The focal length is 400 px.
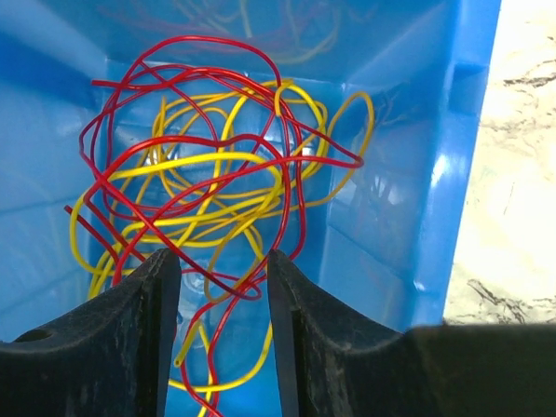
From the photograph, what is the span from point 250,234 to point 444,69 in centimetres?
12.9

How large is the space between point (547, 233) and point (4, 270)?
0.261 meters

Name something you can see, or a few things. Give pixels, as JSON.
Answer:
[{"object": "cables", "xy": [210, 70]}]

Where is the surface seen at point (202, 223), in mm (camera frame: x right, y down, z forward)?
(-40, 8, 210)

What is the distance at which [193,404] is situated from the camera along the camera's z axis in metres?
0.224

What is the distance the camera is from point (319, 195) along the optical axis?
8.49 inches

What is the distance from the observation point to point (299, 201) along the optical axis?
0.700ft

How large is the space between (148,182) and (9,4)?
4.15 inches

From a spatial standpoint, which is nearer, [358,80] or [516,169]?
[358,80]

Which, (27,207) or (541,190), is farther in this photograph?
(541,190)

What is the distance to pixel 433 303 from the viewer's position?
0.113 metres

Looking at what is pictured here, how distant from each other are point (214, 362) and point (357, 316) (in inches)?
6.25

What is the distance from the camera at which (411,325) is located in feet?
0.371

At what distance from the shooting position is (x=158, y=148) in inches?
7.90

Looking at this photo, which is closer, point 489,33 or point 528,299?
point 489,33

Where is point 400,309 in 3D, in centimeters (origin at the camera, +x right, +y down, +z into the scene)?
(3.5, 2.9, 11.9)

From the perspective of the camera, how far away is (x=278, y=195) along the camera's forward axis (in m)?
0.210

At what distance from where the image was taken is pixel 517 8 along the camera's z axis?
217 mm
